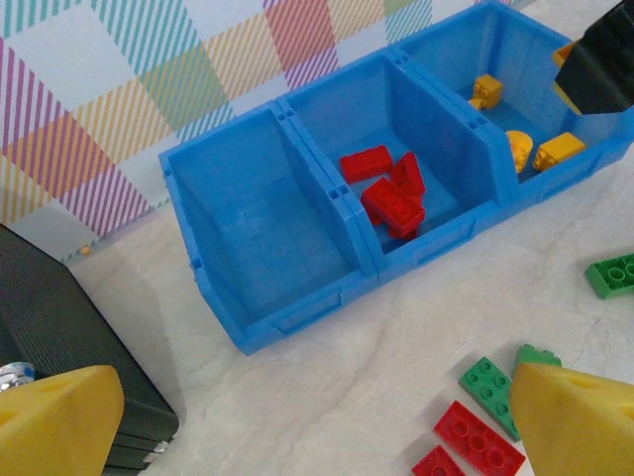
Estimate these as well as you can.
Suppose a cable pulls the red lego @ [362, 166] and the green brick @ [485, 382] toward the lens at the same speed. Does the green brick @ [485, 382] arrive first?
a: yes
b: no
a
Flicking between left and right images of a stereo camera here, which would appear to jump more: the green brick @ [485, 382] or the red lego @ [362, 166]?
a: the green brick
b: the red lego
a
If y grows downward from the top of the photo, does the green brick @ [485, 382] have a bigger y than the red lego @ [362, 166]?
a: no
b: yes
b
Judging by the camera image, is 'the gripper is not to the left of the green brick @ [485, 382]' true or false?
a: true
b: false
b
Were the photo reflected across its horizontal midline, where would the green brick @ [485, 382] end up, right or left?
a: right
b: left
a
Which way, left or right, is the wrong direction to pan the camera to centre the black case @ [53, 329]?
a: right
b: left
a
